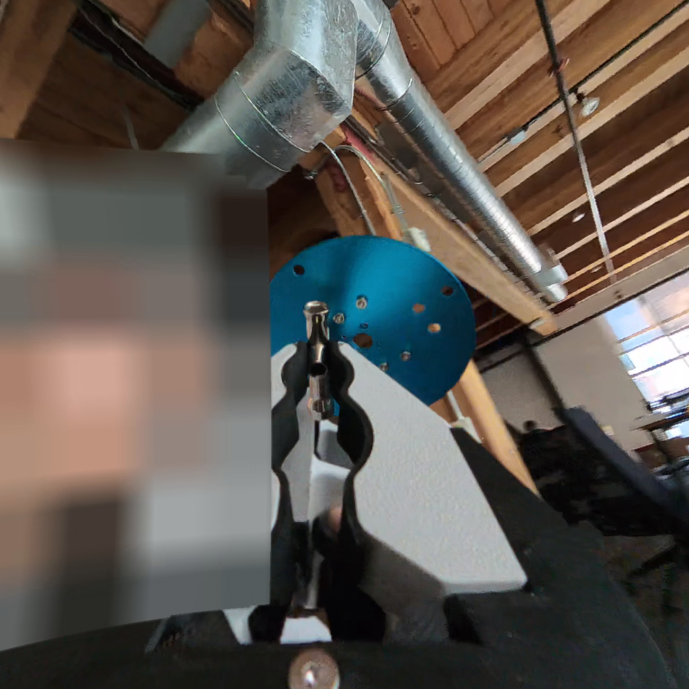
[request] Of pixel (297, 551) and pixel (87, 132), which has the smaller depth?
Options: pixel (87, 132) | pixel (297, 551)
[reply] pixel (297, 551)
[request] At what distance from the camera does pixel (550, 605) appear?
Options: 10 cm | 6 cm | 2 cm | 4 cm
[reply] 6 cm
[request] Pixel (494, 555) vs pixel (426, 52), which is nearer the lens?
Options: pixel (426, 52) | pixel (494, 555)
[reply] pixel (494, 555)
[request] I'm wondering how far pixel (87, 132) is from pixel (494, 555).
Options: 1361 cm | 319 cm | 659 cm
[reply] 319 cm
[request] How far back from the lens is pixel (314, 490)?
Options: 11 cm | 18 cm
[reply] 18 cm
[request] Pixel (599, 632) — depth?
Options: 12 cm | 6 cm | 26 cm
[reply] 6 cm
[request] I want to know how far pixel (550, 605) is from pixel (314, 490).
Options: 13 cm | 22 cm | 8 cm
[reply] 13 cm
